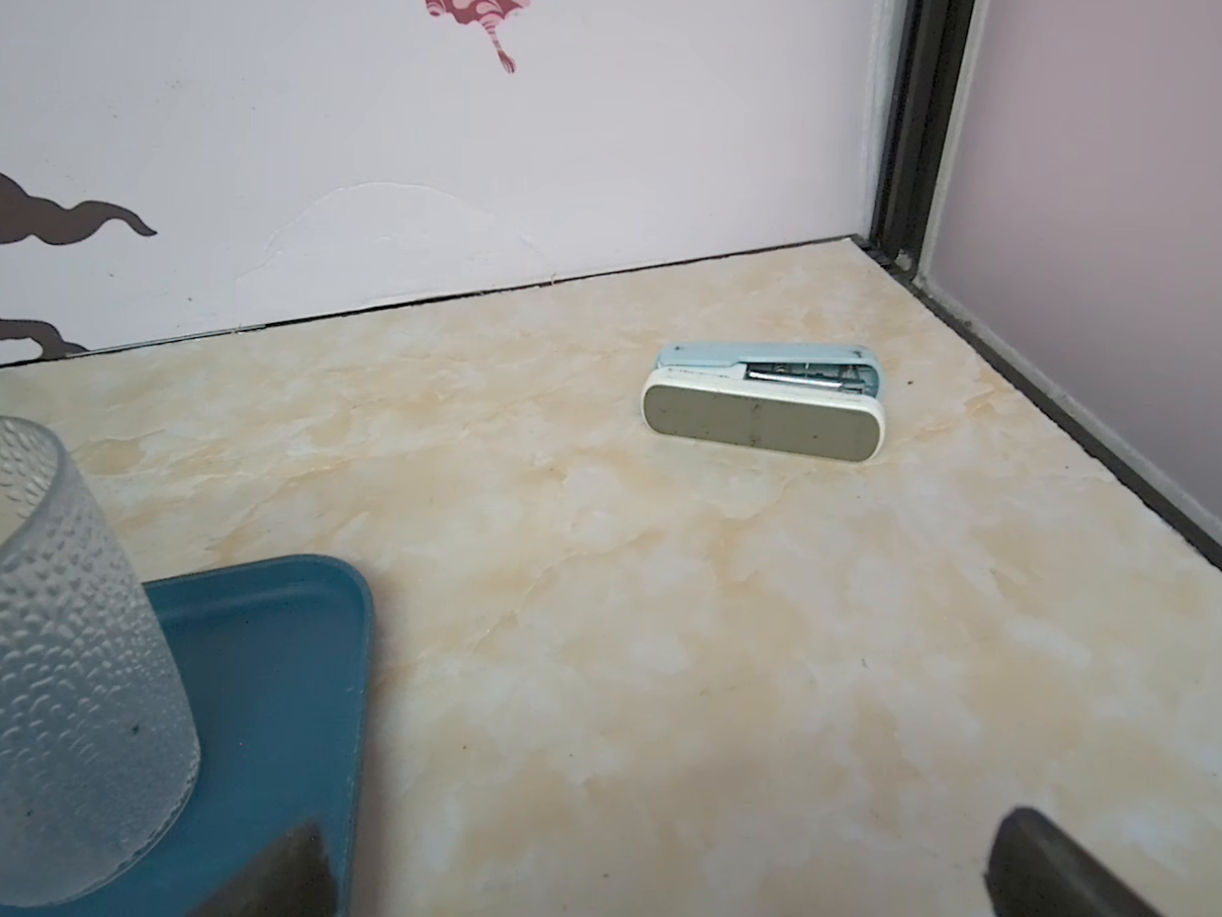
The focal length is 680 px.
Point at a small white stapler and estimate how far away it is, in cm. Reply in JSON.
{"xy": [780, 398], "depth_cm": 29.6}
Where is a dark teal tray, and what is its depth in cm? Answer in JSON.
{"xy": [267, 626], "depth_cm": 24.7}
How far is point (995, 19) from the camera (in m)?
0.409
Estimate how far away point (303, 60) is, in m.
0.384
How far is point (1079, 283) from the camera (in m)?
0.371
